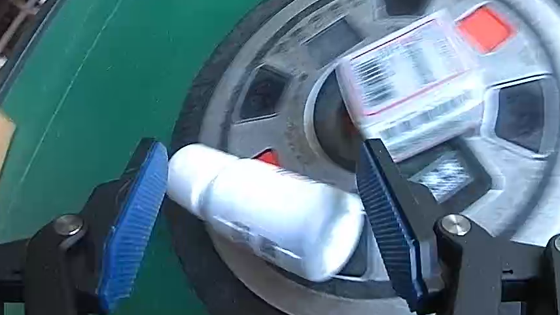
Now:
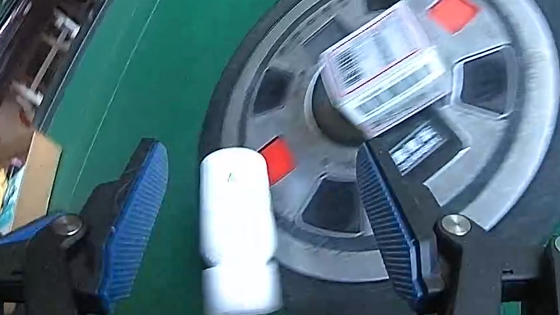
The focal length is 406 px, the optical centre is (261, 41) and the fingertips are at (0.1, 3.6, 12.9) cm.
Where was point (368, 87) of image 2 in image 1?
[400, 109]
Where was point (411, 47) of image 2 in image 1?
[454, 68]
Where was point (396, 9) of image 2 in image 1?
[431, 21]
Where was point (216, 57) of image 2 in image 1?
[199, 46]
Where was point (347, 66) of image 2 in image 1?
[373, 80]
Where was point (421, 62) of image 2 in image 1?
[464, 87]
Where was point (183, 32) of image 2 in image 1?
[162, 14]
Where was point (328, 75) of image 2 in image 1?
[349, 88]
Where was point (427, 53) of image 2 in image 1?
[472, 77]
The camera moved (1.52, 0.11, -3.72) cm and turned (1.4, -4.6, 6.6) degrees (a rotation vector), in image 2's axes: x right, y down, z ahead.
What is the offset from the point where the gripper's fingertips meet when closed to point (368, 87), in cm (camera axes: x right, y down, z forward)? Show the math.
Match in image 1: (400, 109)
Lens distortion: small
Corrected for the turn = (400, 109) rotated by (-1.4, 4.6, -6.6) degrees = (446, 103)
Shift in x = 446 - 368 = 78 px
Pixels from centre = 446 - 261 = 185 px
Depth = (focal length × move right - pixels from centre × move ahead) / shift = (406 × 1.52 - 185 × (-3.72)) / 78 = (617.12 - (-688.2)) / 78 = 1305.32 / 78 = 16.7 cm
Right of the camera = (x - centre x) × depth / focal length = (368 - 261) × 16.7 / 406 = 4.4 cm
Down from the camera = (y - centre y) × depth / focal length = (87 - 41) × 16.7 / 406 = 1.9 cm
From the fingertips = (right, down, depth) - fingertips = (4.4, 1.9, 16.7) - (0.1, 3.6, 12.9) = (4.3, -1.7, 3.8) cm
Is that point where the fingertips would close? no
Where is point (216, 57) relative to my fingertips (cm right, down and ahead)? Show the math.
Match in image 1: (199, 46)
Lens distortion: small
Corrected for the turn = (199, 46) rotated by (-1.4, 4.6, -6.6) degrees = (233, 61)
Shift in x = 233 - 216 = 17 px
Pixels from centre = 233 - 261 = -28 px
Depth = (focal length × move right - pixels from centre × move ahead) / shift = (406 × 1.52 - (-28) × (-3.72)) / 17 = (617.12 - 104.16) / 17 = 512.96 / 17 = 30.2 cm
Right of the camera = (x - centre x) × depth / focal length = (216 - 261) × 30.2 / 406 = -3.3 cm
Down from the camera = (y - centre y) × depth / focal length = (57 - 41) × 30.2 / 406 = 1.2 cm
From the fingertips = (right, down, depth) - fingertips = (-3.3, 1.2, 30.2) - (0.1, 3.6, 12.9) = (-3.4, -2.4, 17.3) cm
Is that point where the fingertips would close? no
